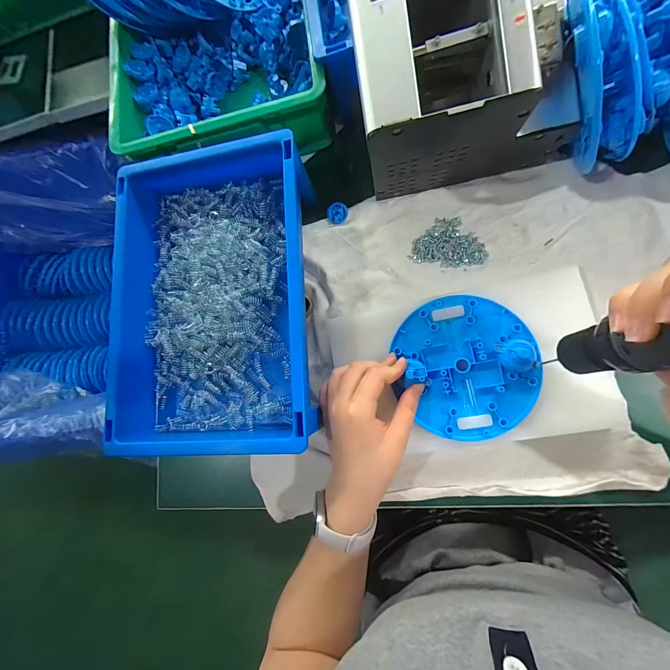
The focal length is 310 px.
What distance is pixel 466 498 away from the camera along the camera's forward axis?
1.009ft

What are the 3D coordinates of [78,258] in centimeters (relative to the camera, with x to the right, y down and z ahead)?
(-62.1, -18.5, 76.2)

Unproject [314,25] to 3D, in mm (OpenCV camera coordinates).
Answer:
(-22, -323, 329)

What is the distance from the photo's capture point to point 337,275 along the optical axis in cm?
36.4

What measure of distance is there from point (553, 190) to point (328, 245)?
0.818 ft

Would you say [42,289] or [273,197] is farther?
[42,289]

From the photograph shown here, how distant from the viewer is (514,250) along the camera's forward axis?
33.5 cm

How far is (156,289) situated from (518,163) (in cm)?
42.6

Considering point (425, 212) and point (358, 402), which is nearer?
point (358, 402)

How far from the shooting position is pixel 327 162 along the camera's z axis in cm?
39.5

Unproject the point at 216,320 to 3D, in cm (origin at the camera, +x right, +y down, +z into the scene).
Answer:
(-12.4, -1.5, 32.7)

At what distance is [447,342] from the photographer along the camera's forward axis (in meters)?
0.31

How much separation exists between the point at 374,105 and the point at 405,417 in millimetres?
255

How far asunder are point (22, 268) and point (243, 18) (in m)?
0.75

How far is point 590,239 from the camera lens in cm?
32.1

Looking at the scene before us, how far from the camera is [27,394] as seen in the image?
645 millimetres

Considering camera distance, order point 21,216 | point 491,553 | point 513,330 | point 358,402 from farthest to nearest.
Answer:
point 21,216, point 491,553, point 513,330, point 358,402

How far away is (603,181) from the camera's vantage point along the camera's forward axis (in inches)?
12.91

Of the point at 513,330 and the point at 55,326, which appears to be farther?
the point at 55,326

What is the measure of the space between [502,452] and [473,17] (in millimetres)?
400

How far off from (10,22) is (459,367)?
910mm

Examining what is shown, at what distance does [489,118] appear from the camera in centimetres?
32.5

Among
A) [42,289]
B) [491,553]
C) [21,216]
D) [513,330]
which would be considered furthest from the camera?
[42,289]
